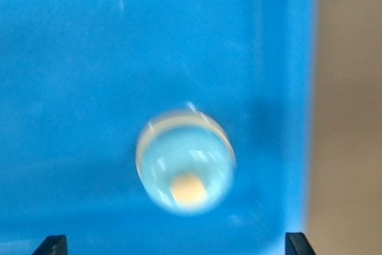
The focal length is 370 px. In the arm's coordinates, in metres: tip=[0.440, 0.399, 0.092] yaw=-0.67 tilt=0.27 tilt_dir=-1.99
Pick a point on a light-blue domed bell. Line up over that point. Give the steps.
Light-blue domed bell: pixel (183, 162)
Where the gripper would land: (174, 172)
Error right in the picture ≈ 0.005 m
Error up in the picture ≈ 0.004 m
Picture right, in the arm's axes = (cos(yaw), sin(yaw)) = (cos(-0.67), sin(-0.67)) = (0.784, -0.621)
Picture up, in the arm's axes = (-sin(yaw), cos(yaw)) = (0.621, 0.784)
Move = error right · picture right + error up · picture up = 0.005 · (0.784, -0.621) + 0.004 · (0.621, 0.784) = (0.006, 0.000) m
Goal = tip + move = (0.440, 0.399) + (0.006, 0.000) = (0.446, 0.399) m
Distance to move = √(0.006² + 0.000²) = 0.006 m
Lined up before the move (within 0.02 m)? 0.006 < 0.02, so yes
